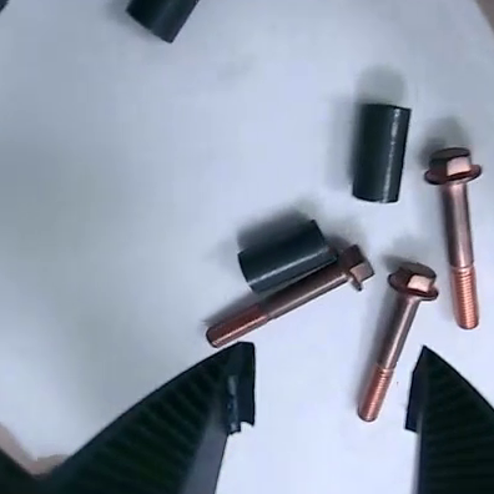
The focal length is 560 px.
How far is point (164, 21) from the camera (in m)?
0.18
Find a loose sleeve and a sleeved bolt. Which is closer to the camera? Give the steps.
Loose sleeve: at (382, 151), depth ≈ 19.2 cm
Sleeved bolt: at (285, 282), depth ≈ 21.8 cm
Comparison: 19.2 < 21.8
Answer: loose sleeve
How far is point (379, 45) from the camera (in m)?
0.19
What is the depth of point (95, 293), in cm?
22.8
